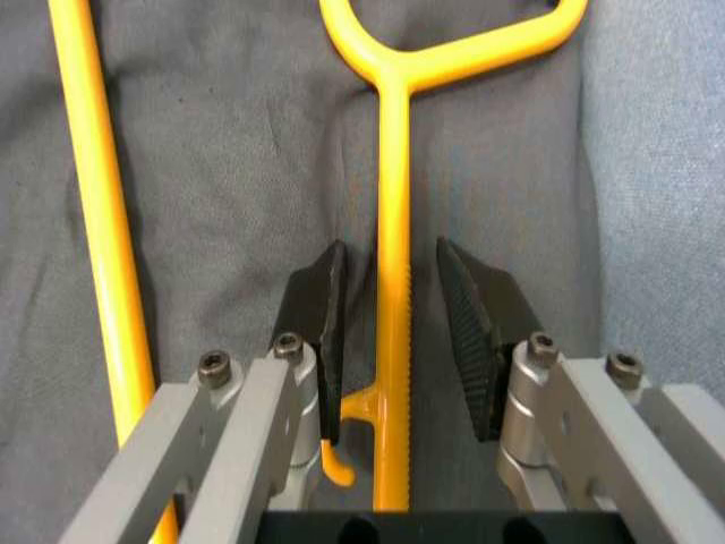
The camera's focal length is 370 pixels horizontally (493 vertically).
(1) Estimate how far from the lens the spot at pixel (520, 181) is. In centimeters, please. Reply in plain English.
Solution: From the viewpoint of this photo, the spot at pixel (520, 181) is 15.1cm away.
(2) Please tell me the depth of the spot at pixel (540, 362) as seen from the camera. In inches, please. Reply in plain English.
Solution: The spot at pixel (540, 362) is at a depth of 3.4in.
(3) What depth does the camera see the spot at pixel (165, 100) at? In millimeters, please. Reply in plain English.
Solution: The estimated depth of the spot at pixel (165, 100) from the camera is 150mm.
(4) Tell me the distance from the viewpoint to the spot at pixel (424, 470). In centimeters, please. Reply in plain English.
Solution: From the lens, the spot at pixel (424, 470) is about 16.0cm away.
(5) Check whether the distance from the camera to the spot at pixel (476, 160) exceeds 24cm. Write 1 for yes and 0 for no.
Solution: 0
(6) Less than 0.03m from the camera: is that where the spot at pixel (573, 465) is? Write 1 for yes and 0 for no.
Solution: 0
